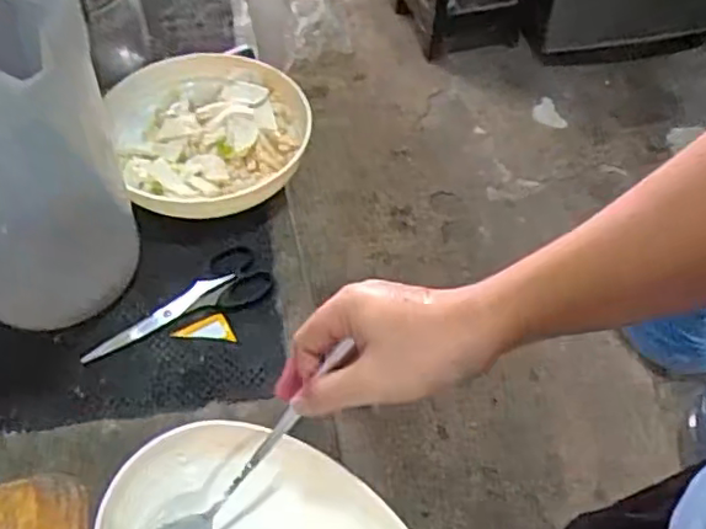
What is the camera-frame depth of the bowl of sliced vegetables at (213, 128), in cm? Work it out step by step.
Edge pixels: (110, 130), (312, 130)
Actual size across the line of sight ≈ 18.1 cm
Apparent size = 312 - 110 = 202 px
Focal length ≈ 730 px
Distance = focal length · actual size / apparent size = 730 · 18.1 / 202 = 65.4 cm
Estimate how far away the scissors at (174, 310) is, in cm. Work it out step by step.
Edge pixels: (81, 356), (274, 283)
Actual size across the line of sight ≈ 16.1 cm
Apparent size = √((274 - 81)² + (356 - 283)²) = 206 px
Distance = focal length · actual size / apparent size = 730 · 16.1 / 206 = 57.1 cm
